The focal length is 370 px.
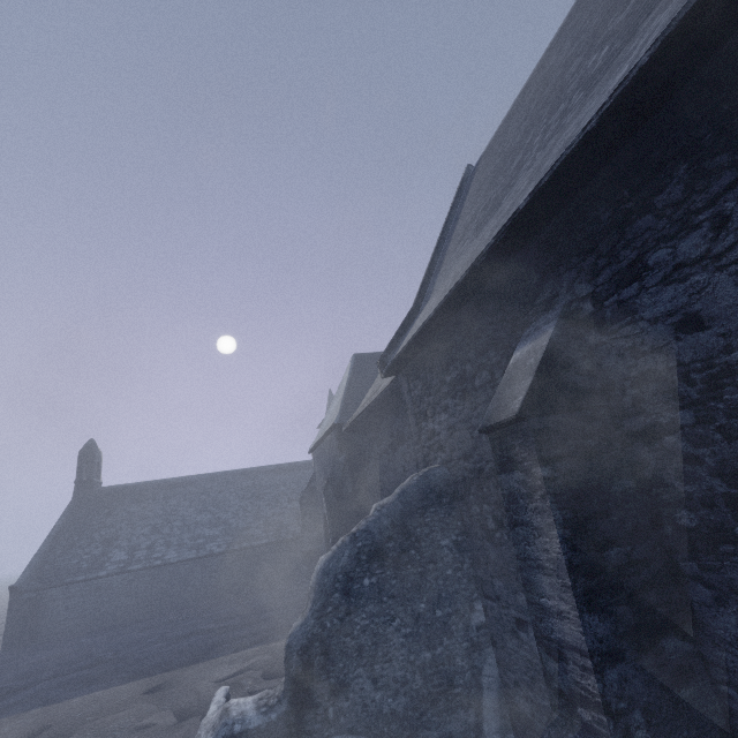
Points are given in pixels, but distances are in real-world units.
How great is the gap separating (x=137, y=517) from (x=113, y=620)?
683 cm

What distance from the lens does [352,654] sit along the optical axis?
5242mm

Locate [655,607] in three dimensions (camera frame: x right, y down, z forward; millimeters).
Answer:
(2325, 1932, 2994)

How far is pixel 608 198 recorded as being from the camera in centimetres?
346

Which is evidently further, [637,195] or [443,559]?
[443,559]

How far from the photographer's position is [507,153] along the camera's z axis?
7.45 metres

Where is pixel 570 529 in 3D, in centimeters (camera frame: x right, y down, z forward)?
(165, 132, 303)

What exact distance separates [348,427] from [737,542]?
12.1 m

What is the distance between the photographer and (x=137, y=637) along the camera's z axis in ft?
60.5

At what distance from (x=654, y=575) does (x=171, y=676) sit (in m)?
15.5

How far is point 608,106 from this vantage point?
2.95 meters

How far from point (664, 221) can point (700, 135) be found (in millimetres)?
603

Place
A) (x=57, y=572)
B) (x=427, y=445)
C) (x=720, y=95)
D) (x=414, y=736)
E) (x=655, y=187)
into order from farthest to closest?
(x=57, y=572) > (x=427, y=445) > (x=414, y=736) > (x=655, y=187) > (x=720, y=95)

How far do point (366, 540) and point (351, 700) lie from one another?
78.8 inches

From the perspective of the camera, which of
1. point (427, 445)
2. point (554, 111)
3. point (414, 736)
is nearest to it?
point (414, 736)

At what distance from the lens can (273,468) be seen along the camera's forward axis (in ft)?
112

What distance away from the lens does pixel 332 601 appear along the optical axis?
5.45 metres

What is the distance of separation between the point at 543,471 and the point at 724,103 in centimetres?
298

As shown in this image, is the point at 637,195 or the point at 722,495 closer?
the point at 722,495

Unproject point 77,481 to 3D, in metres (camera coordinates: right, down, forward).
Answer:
(-23.04, 8.90, 29.20)

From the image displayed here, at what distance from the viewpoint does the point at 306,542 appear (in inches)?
799

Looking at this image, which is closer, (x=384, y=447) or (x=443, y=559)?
(x=443, y=559)

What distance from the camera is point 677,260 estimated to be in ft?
9.66
